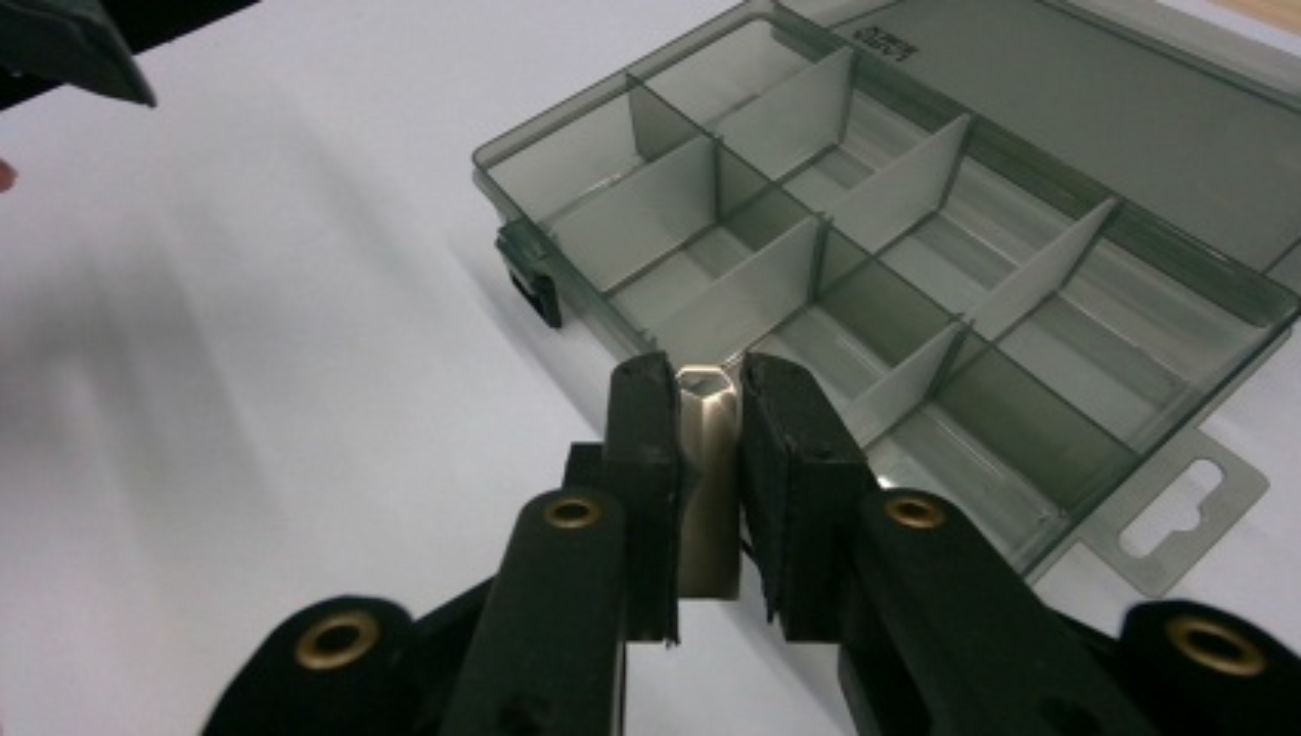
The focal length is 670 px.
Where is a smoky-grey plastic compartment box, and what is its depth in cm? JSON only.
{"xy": [762, 200], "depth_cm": 21.0}
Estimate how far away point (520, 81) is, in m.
0.303
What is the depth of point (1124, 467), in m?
0.145
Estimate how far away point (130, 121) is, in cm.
31.9
